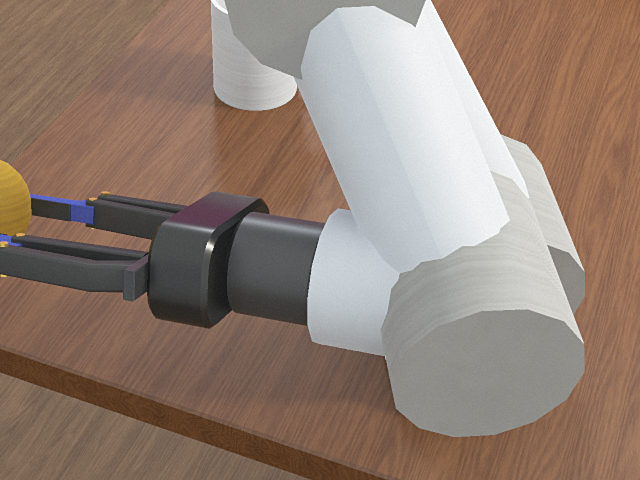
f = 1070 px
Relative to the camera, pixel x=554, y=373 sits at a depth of 488 mm.
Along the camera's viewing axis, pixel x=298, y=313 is 523 mm out.
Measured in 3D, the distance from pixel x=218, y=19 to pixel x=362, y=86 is 404 mm.
